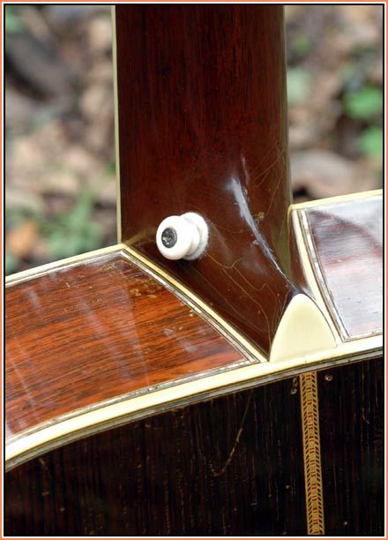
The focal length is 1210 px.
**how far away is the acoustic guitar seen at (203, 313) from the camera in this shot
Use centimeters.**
~41.1 centimeters.

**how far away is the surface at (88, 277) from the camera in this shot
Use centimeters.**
~43.3 centimeters.

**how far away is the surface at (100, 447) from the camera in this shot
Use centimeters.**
~37.3 centimeters.

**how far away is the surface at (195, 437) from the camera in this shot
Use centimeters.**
~38.3 centimeters.

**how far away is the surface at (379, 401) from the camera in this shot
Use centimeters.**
~40.7 centimeters.

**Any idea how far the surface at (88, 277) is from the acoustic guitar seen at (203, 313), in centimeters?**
~4.8 centimeters.

